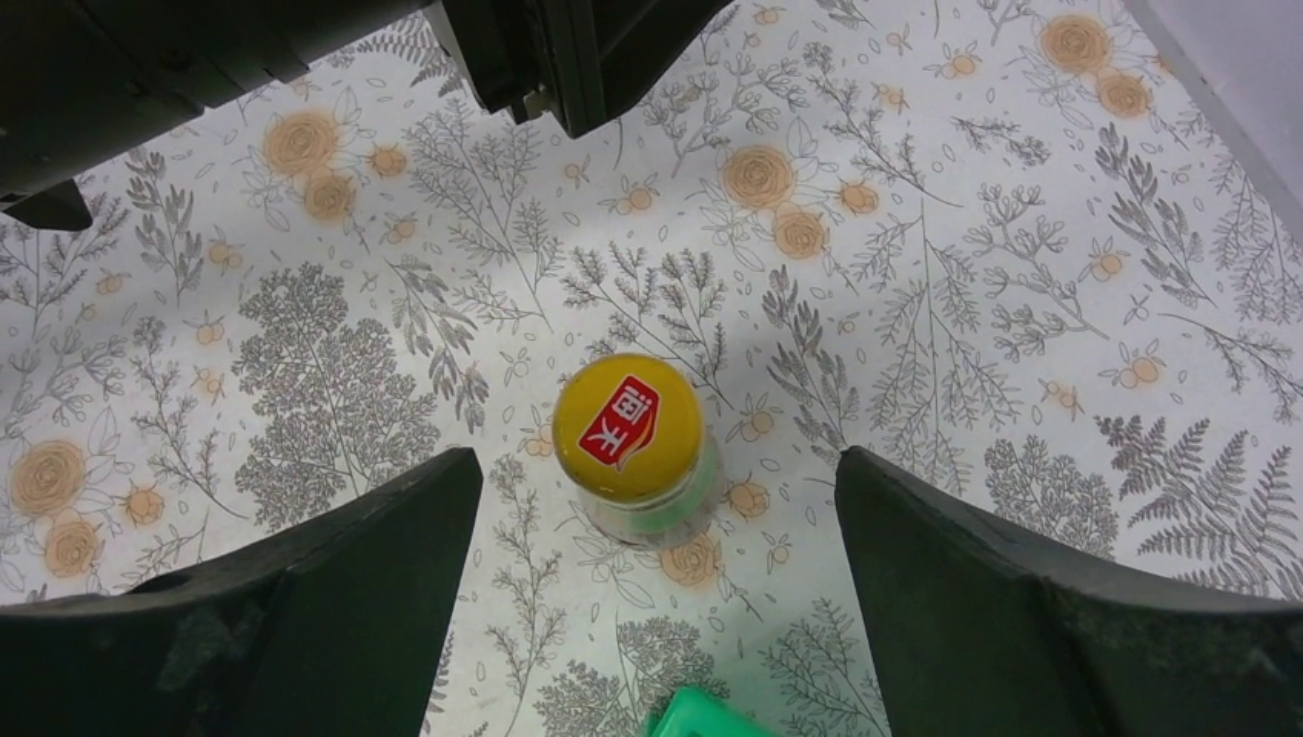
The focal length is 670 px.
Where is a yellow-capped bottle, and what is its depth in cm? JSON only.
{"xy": [635, 446], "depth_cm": 13.9}
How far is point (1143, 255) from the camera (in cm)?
34.4
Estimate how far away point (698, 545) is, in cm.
31.7
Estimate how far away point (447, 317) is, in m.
0.352
